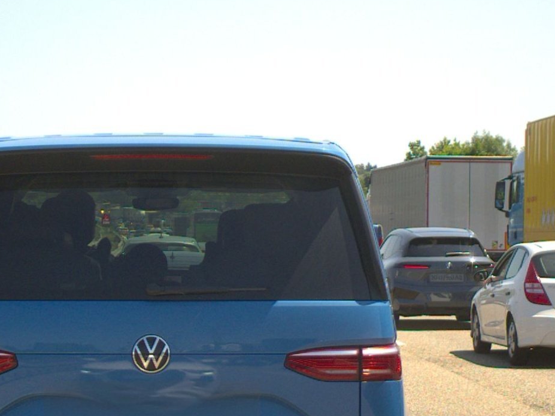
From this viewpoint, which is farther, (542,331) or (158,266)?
(542,331)

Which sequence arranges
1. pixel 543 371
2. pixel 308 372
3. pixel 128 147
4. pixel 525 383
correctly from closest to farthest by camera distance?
1. pixel 308 372
2. pixel 128 147
3. pixel 525 383
4. pixel 543 371

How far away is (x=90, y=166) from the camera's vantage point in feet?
23.1

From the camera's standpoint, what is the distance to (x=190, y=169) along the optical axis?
705 cm

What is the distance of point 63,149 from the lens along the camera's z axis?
7834 mm

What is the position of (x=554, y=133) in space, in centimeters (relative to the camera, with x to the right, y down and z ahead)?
(572, -153, 4278)

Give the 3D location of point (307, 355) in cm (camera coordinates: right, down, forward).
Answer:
(10, 50, 701)

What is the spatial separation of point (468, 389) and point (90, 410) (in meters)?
13.7

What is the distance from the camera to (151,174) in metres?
7.14

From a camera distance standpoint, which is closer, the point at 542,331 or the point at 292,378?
the point at 292,378

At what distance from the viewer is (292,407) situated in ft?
23.2

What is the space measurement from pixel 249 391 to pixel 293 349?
0.21m

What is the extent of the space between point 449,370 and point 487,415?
581cm

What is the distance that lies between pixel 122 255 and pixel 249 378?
163 cm

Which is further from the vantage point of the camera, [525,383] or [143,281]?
[525,383]

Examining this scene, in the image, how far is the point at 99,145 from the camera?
772 cm

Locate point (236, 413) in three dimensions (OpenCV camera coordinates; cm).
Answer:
(-14, 71, 712)

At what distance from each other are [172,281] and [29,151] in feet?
2.32

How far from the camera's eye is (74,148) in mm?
7660

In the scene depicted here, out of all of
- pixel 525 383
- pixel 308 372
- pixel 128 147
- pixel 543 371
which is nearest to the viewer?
pixel 308 372

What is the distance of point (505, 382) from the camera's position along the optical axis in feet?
70.2

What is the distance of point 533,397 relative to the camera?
19595 mm

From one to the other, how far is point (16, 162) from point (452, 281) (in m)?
26.9
